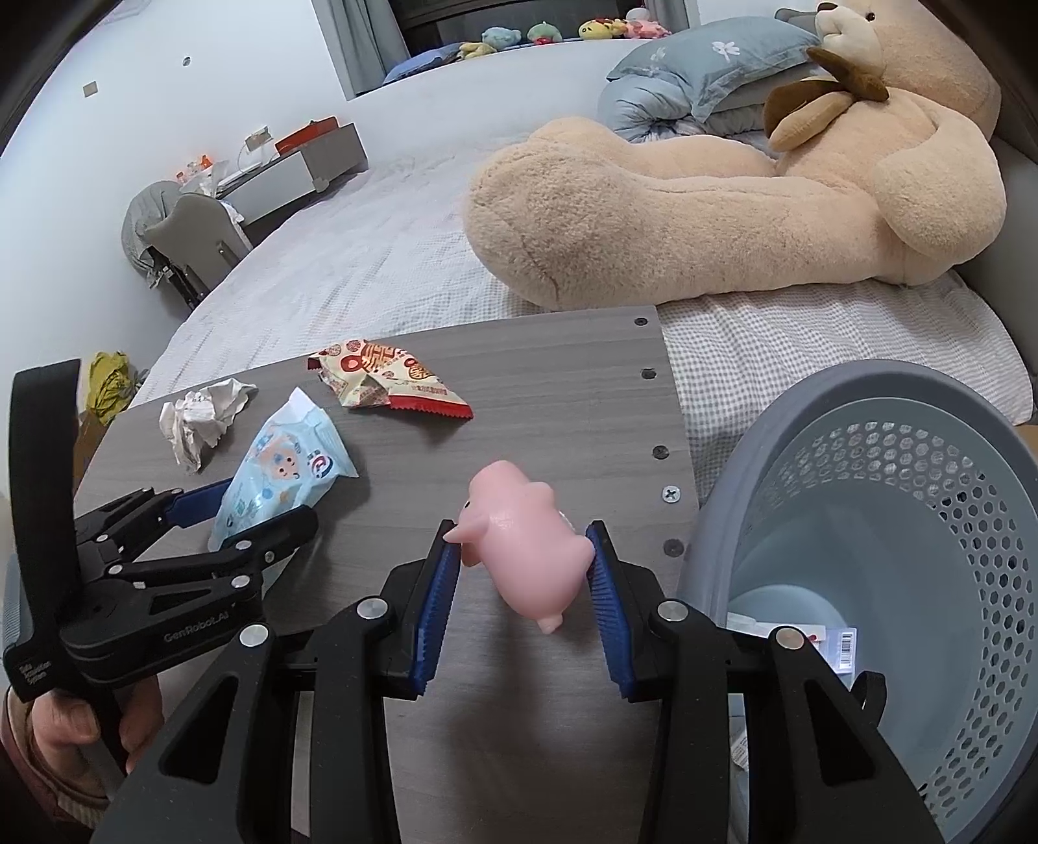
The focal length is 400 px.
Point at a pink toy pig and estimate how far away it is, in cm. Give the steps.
Pixel: (513, 526)
Edge pixels: (469, 490), (577, 591)
Span in the image = √((577 − 469)² + (591 − 490)²) = 148 px
Physical span ≈ 4.2 cm
Depth = focal length × physical span ÷ span in the image = 400 × 4.2 ÷ 148 = 11.4 cm
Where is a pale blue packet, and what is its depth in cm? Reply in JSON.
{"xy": [297, 455], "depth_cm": 17.2}
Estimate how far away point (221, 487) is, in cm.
17.8
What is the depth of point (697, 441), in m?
0.31
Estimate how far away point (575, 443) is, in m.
0.18
